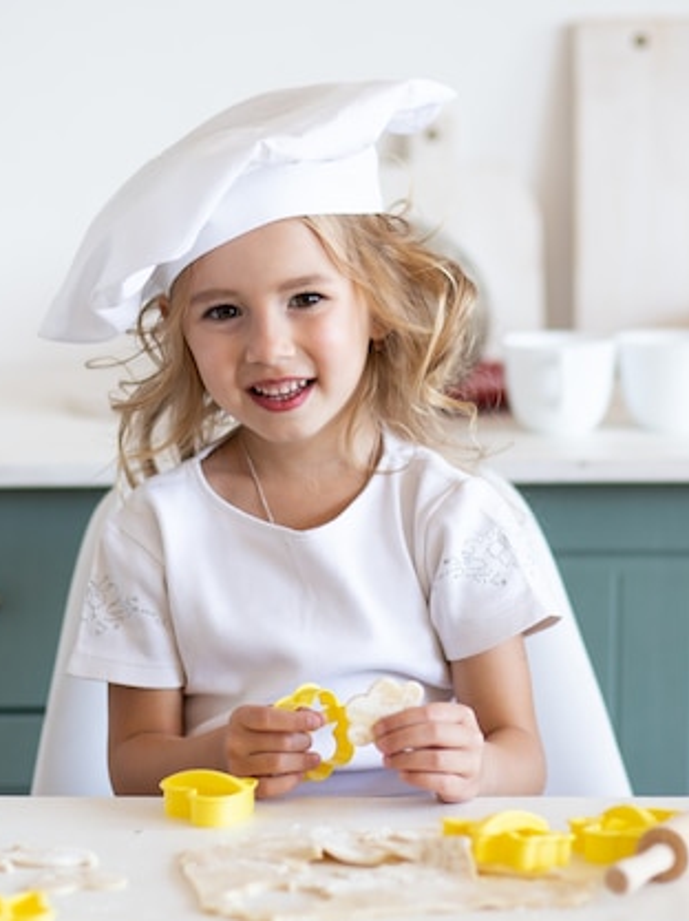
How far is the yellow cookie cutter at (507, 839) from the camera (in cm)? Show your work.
Edge pixels: (444, 834), (571, 835)
Actual size across the view ~ 7.7 cm
Apparent size = sqrt((571 - 444)**2 + (835 - 834)**2) = 127 px
Focal length ~ 2810 px
Distance from the camera = focal length * actual size / apparent size = 2810 * 7.7 / 127 = 170.4 cm
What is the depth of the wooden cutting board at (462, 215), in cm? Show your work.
Edge pixels: (420, 132), (543, 328)
Actual size across the view ~ 24.5 cm
Apparent size = sqrt((543 - 420)**2 + (328 - 132)**2) = 231 px
Distance from the camera = focal length * actual size / apparent size = 2810 * 24.5 / 231 = 298.0 cm
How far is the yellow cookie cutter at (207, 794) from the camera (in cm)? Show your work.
Edge pixels: (163, 799), (255, 799)
Actual size across the view ~ 5.9 cm
Apparent size = 255 - 163 = 92 px
Distance from the camera = focal length * actual size / apparent size = 2810 * 5.9 / 92 = 180.2 cm
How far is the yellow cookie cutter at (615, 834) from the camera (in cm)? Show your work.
Edge pixels: (573, 847), (674, 814)
Actual size across the view ~ 6.6 cm
Apparent size = sqrt((674 - 573)**2 + (847 - 814)**2) = 106 px
Distance from the camera = focal length * actual size / apparent size = 2810 * 6.6 / 106 = 175.0 cm
